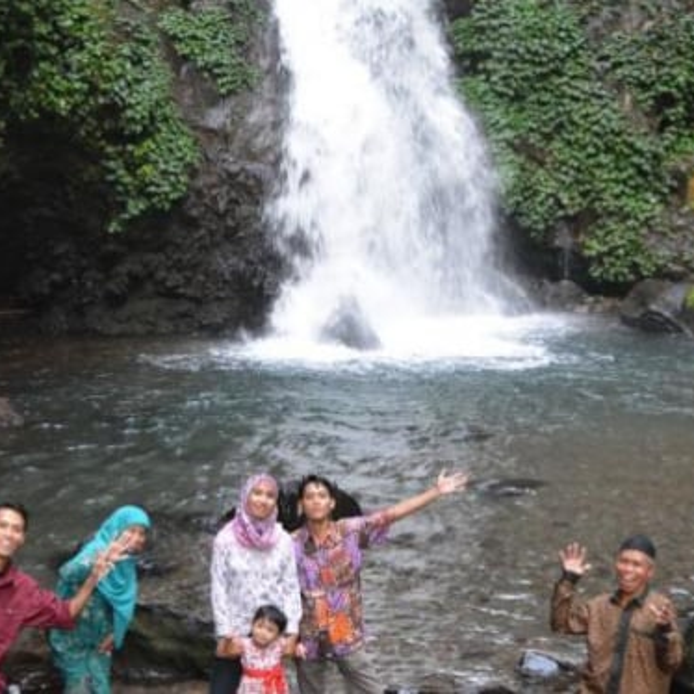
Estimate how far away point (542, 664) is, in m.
6.492
